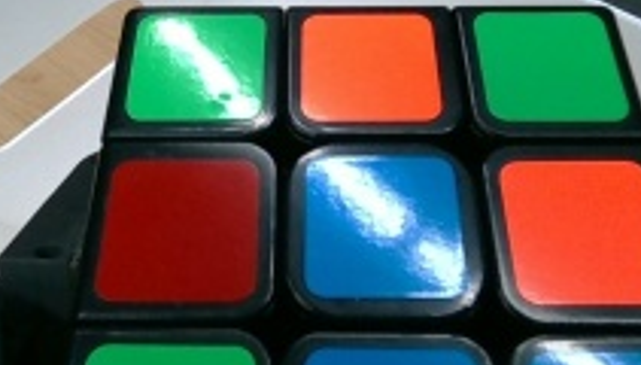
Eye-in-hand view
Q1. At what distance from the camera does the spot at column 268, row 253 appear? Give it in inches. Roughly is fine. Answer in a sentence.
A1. Measured from the camera, the spot at column 268, row 253 is 3 in away.

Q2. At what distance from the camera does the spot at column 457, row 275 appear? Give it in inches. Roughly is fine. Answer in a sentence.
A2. Measured from the camera, the spot at column 457, row 275 is 3 in away.

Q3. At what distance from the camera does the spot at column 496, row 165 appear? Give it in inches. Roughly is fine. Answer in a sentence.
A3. Measured from the camera, the spot at column 496, row 165 is 3 in away.

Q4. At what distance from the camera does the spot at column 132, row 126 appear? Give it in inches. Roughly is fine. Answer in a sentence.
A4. Measured from the camera, the spot at column 132, row 126 is 3 in away.

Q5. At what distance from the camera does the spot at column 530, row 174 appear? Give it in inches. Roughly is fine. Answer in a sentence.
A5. Measured from the camera, the spot at column 530, row 174 is 3 in away.

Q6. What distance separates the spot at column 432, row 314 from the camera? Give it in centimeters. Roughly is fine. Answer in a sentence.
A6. The spot at column 432, row 314 appears at a camera distance of 6 cm.

